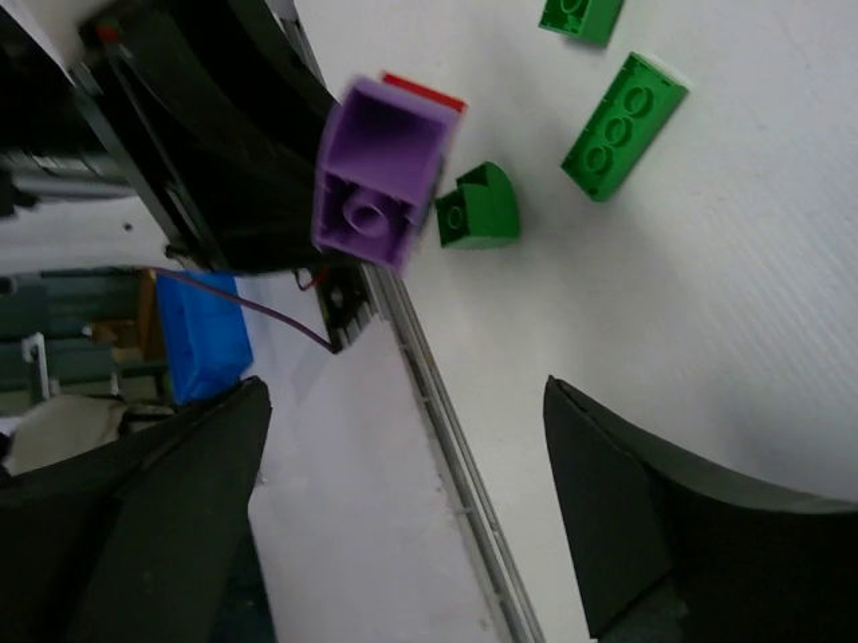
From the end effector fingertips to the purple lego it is 7 centimeters.
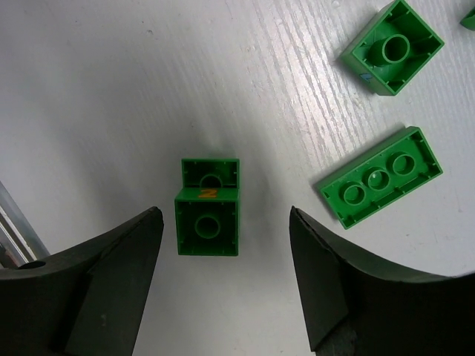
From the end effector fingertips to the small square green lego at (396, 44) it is 12 centimeters.
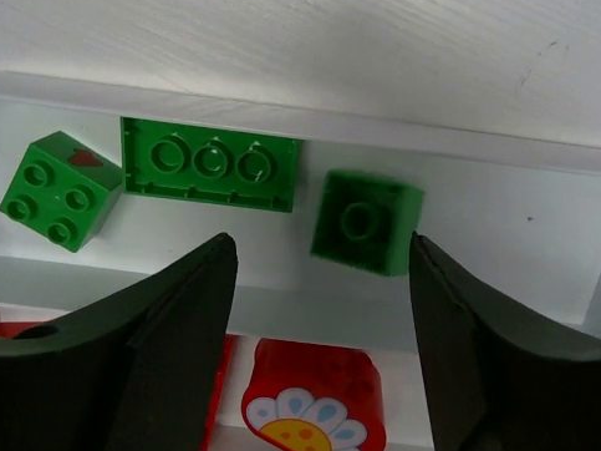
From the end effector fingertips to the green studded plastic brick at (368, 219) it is 3 centimeters.
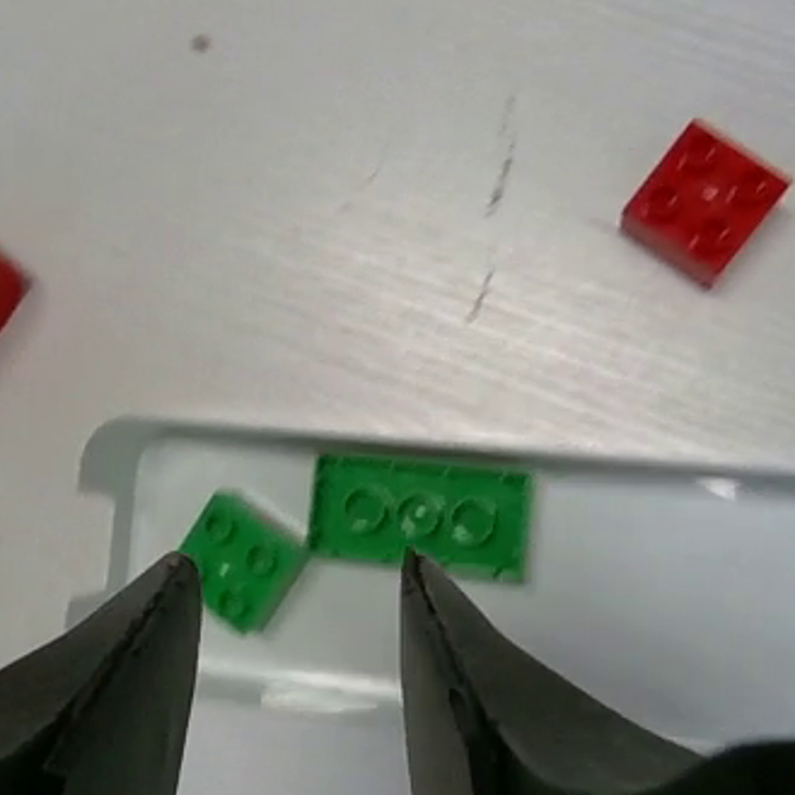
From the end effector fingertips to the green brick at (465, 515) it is 13 centimeters.
